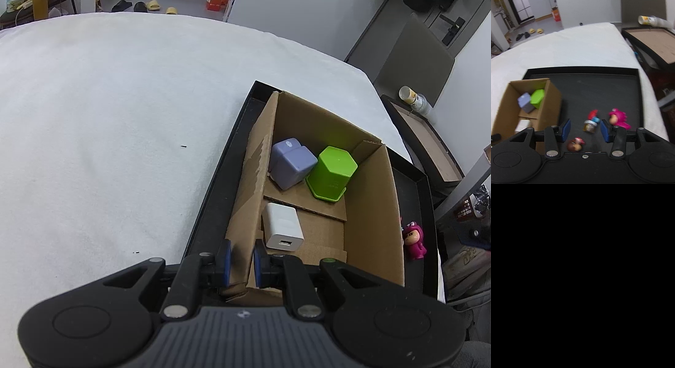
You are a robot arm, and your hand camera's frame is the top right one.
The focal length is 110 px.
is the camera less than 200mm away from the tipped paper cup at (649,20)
No
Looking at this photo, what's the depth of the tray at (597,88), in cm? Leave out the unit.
31
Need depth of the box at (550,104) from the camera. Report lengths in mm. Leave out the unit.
243
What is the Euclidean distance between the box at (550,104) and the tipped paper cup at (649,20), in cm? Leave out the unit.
64
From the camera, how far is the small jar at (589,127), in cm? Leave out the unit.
24
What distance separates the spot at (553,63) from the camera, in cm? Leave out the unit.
39
